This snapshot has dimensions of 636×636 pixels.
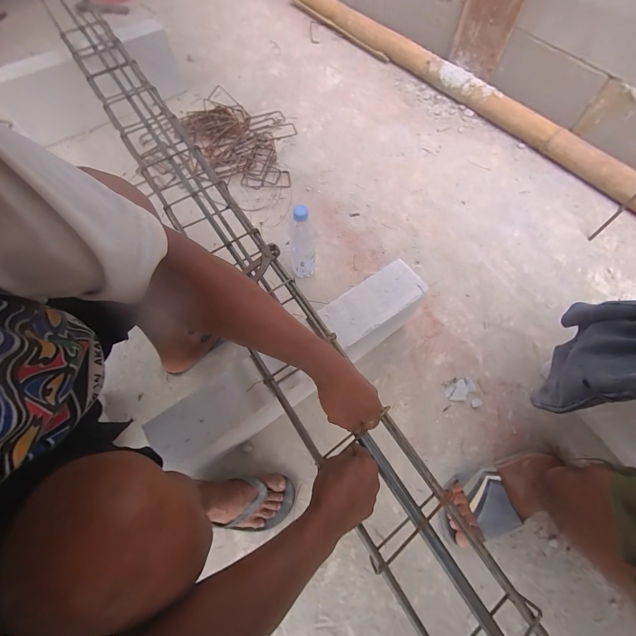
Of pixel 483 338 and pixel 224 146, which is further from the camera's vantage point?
pixel 224 146

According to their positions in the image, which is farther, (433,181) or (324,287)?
(433,181)

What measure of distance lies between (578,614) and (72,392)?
932 millimetres

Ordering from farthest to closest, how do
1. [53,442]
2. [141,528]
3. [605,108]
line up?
[605,108], [53,442], [141,528]

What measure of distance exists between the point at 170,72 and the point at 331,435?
5.375 feet

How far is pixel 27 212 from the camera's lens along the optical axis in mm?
185

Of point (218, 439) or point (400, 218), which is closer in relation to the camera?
point (218, 439)

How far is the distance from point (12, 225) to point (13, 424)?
151 mm

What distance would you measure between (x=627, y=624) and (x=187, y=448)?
0.87 m

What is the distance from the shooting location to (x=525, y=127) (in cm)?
106.4

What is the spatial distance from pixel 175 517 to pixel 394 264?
559mm

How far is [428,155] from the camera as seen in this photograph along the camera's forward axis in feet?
3.64

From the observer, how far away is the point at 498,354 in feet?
2.51

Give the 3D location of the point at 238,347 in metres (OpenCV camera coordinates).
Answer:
(-0.211, 0.079, 0.788)

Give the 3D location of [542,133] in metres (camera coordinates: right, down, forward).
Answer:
(0.775, -0.636, 1.024)

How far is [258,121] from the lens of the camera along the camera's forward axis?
121.9cm

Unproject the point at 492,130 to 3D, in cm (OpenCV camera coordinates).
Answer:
(66.0, -70.8, 112.3)

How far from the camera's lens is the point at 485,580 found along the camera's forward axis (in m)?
0.56

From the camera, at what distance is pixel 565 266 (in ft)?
2.88

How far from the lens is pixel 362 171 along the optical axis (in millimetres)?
1091

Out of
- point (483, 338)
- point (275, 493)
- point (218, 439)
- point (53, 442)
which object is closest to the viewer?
point (53, 442)

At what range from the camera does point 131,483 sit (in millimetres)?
228

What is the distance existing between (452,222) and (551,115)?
1.982ft
